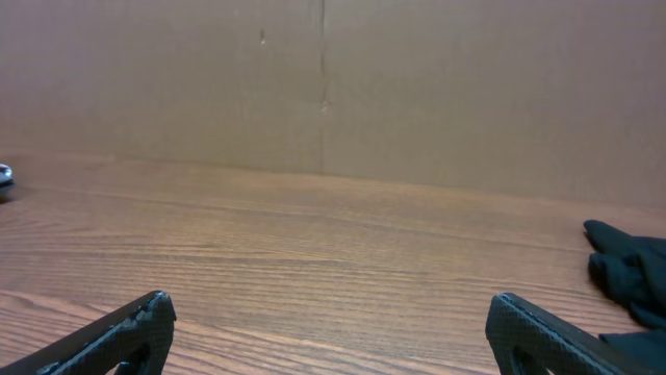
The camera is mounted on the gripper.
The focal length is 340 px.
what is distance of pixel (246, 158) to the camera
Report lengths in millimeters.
About 663 mm
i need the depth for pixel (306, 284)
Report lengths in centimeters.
About 37.6 cm
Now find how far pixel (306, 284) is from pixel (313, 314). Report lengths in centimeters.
About 4.3 cm
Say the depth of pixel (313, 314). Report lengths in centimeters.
About 33.8 cm
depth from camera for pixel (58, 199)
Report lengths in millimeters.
About 530 mm
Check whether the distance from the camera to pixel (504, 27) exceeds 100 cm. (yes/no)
No
